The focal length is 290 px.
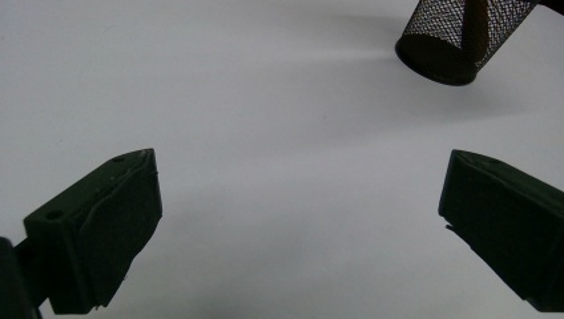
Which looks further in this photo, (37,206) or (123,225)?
(37,206)

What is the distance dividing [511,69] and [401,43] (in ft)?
0.460

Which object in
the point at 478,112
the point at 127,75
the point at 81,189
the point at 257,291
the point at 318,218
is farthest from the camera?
the point at 478,112

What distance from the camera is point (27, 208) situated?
0.127 meters

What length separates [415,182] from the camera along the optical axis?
0.600ft

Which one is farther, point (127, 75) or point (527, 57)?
point (527, 57)

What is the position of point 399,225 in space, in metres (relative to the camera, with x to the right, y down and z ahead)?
(0.065, 0.036, 0.160)

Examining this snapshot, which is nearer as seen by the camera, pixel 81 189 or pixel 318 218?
pixel 81 189

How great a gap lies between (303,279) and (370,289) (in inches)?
1.26

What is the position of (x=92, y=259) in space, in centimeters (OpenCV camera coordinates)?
(-4.0, 2.1, 6.0)

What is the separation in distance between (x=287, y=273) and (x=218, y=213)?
44 mm

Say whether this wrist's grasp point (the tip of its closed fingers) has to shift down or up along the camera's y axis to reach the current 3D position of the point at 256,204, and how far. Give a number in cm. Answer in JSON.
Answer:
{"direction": "down", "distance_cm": 2.1}

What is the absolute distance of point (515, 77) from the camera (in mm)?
306

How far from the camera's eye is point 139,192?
0.078 meters

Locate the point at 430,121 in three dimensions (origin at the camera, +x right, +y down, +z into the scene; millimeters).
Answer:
(117, -30, 227)

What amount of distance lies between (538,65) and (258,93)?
1.145ft

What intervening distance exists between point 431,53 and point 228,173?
22.4 cm

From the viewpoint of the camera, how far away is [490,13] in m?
0.222

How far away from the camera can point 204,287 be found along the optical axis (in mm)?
121

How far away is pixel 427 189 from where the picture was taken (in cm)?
18.1

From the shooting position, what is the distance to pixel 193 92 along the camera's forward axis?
19.6 cm

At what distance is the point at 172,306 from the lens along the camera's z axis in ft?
0.375

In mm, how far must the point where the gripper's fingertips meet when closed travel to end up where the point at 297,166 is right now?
61

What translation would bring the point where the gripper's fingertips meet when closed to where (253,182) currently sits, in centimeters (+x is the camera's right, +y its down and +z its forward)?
(-2.6, 1.1, 4.8)

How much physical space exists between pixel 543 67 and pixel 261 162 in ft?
1.244

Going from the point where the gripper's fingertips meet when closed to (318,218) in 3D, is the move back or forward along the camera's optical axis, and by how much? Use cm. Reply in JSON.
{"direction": "forward", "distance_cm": 4.1}

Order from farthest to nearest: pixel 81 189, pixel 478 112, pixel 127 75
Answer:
pixel 478 112
pixel 127 75
pixel 81 189
